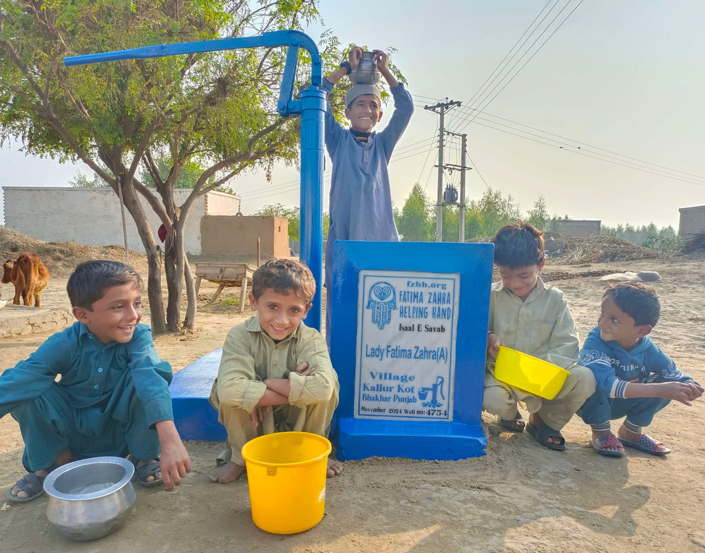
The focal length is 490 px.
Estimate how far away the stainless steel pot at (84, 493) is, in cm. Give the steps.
Opposite edges: (44, 492), (136, 492)
Physical size ~ 32.2 cm
Size in pixels = 136 - 44 = 92 px
Depth = focal length * physical size / size in pixels = 490 * 32.2 / 92 = 171.5 cm
